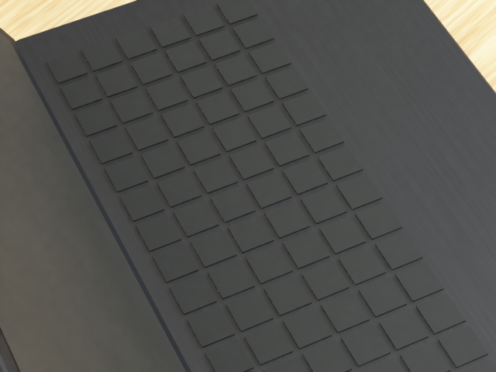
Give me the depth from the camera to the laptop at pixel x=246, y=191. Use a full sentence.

In camera coordinates, the laptop at pixel x=246, y=191 has a depth of 714 millimetres.

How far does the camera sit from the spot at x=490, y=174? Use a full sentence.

Along the camera's viewing axis, the spot at x=490, y=174 is 721 millimetres out.

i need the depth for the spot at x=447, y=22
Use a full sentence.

The estimated depth of the spot at x=447, y=22 from the camera is 799 millimetres.

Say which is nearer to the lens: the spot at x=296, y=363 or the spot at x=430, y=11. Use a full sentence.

Of the spot at x=296, y=363 and the spot at x=430, y=11, the lower depth value goes to the spot at x=296, y=363.

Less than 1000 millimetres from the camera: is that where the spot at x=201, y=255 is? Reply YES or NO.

YES

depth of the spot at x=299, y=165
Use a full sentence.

The range from the camera to the spot at x=299, y=165 is 722 millimetres.

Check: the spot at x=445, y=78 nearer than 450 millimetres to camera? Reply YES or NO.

NO

